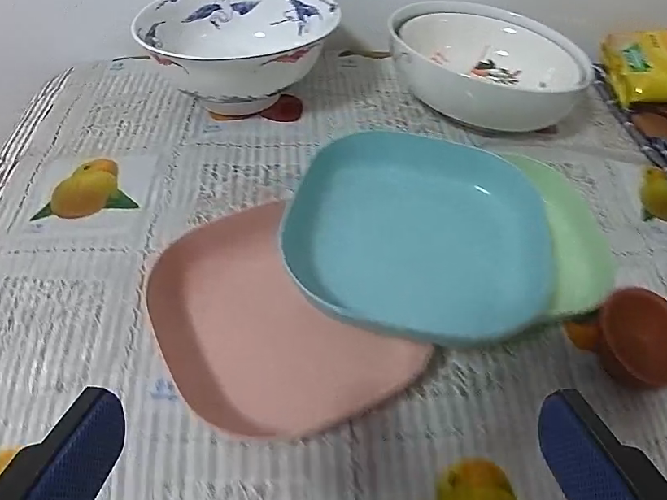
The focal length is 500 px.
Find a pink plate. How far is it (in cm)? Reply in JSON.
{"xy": [257, 362], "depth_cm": 26.7}
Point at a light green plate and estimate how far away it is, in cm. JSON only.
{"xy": [582, 255], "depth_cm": 31.3}
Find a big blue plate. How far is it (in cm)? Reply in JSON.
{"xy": [415, 237], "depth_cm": 28.7}
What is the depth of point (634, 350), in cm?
27.4
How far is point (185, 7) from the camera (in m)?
0.43
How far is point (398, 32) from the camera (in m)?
0.44
